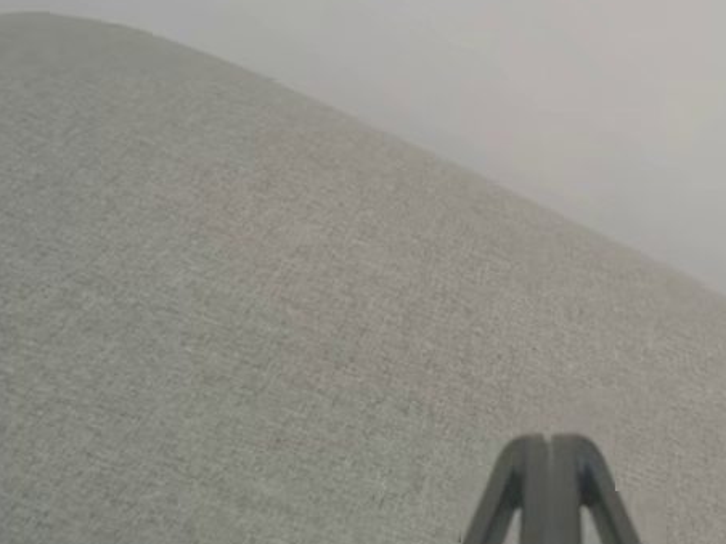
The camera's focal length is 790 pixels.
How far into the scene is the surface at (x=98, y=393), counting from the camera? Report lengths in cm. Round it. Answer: 25 centimeters
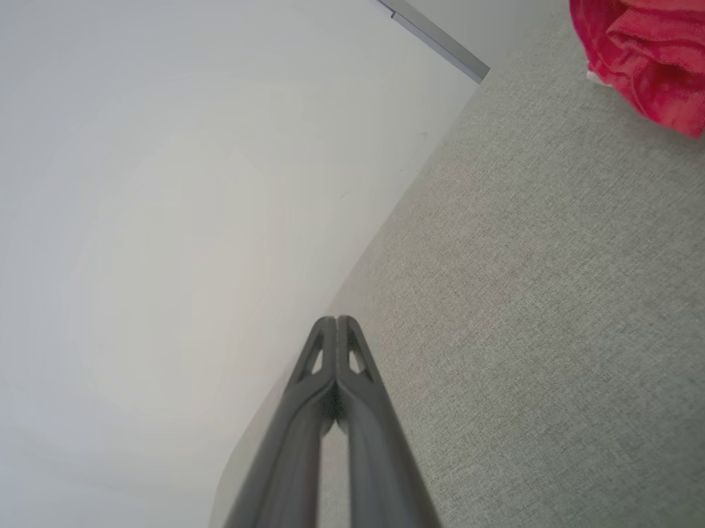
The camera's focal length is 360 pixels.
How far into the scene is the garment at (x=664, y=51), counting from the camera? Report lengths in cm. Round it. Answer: 15 centimeters
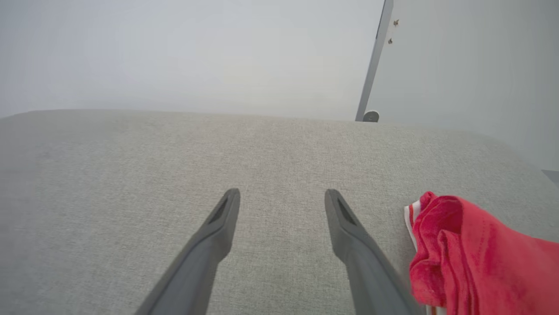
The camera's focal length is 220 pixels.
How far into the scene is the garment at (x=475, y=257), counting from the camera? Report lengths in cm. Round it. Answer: 15 centimeters
